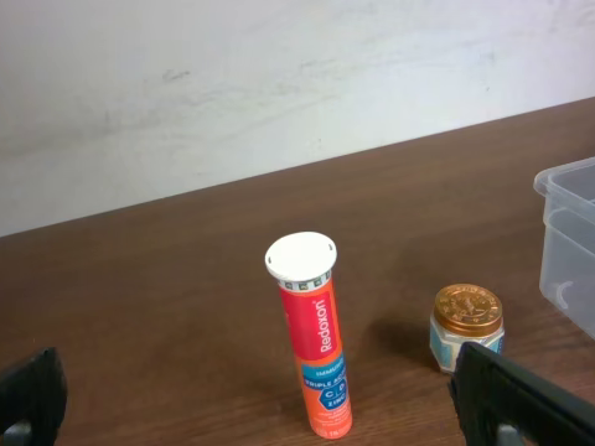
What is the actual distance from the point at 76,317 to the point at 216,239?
0.570 ft

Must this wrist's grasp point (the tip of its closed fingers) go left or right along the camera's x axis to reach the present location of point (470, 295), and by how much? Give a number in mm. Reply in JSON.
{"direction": "right", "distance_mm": 118}

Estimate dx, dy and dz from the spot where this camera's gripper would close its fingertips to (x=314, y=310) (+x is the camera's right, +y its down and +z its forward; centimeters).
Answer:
(1.6, 0.6, 9.1)

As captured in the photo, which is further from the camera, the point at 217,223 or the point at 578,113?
the point at 578,113

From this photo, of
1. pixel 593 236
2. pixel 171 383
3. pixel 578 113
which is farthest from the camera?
pixel 578 113

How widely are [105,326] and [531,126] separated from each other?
62.5 cm

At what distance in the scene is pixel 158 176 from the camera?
593mm

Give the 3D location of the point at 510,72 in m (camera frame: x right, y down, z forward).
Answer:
(0.314, -0.224, 0.622)

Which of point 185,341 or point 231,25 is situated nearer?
point 185,341

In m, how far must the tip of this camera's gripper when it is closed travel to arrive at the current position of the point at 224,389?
0.223

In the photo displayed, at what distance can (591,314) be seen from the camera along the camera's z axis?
0.288 metres

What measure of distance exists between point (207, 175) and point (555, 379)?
0.486 m

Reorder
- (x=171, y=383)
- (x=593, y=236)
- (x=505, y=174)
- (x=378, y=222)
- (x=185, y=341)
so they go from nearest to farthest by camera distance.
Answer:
(x=593, y=236) → (x=171, y=383) → (x=185, y=341) → (x=378, y=222) → (x=505, y=174)

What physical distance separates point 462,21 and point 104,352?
60.5cm

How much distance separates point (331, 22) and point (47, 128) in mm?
414

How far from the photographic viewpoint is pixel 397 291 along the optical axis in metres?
0.357

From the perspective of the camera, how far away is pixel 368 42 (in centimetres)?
56.1

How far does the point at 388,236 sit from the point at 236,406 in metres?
0.235

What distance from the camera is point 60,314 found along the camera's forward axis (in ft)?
1.315

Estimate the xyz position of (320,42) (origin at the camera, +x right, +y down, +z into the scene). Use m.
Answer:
(0.030, -0.244, 0.548)

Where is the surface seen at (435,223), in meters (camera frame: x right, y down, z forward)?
(0.145, 0.001, 0.438)

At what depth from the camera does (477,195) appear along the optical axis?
18.66 inches

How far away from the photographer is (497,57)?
1.994 feet

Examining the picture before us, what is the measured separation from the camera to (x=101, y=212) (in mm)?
603

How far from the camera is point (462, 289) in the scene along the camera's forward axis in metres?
0.272

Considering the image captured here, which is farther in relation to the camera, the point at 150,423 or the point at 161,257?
the point at 161,257

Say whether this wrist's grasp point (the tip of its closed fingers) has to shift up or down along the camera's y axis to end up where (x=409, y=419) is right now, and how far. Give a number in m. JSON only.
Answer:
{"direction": "down", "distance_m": 0.089}
